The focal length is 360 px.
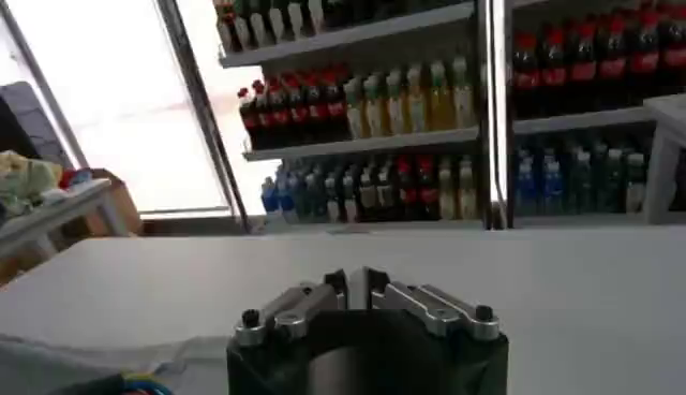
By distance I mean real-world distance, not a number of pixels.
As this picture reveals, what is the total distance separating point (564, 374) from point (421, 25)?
103.6cm

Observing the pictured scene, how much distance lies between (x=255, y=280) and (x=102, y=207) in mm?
1066

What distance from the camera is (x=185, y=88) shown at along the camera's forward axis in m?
2.119

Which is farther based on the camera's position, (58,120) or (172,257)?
(58,120)

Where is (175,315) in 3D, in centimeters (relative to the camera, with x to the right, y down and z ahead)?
(-21.9, 14.1, 45.1)

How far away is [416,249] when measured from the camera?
0.475 metres

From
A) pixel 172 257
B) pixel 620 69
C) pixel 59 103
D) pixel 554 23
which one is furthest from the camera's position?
pixel 59 103

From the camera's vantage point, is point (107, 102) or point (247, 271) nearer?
point (247, 271)

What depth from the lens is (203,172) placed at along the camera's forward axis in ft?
7.843

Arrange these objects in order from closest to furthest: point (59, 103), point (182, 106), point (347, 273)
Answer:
point (347, 273) → point (182, 106) → point (59, 103)

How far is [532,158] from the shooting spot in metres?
1.183

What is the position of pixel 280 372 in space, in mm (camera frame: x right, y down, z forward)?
(-22, 55, 116)

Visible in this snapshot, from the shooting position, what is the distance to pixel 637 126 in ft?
3.762

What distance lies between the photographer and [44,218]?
41.23 inches

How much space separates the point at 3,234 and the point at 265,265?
0.920 m

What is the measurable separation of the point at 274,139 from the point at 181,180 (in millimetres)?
1402

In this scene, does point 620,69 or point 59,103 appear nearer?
point 620,69

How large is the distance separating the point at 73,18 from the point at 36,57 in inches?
19.62

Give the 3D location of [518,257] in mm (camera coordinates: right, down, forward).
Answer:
(202, 62, 418)

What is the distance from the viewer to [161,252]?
62.1 centimetres

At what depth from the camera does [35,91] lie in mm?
2520

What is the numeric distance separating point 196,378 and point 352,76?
48.21 inches

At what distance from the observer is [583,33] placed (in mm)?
982
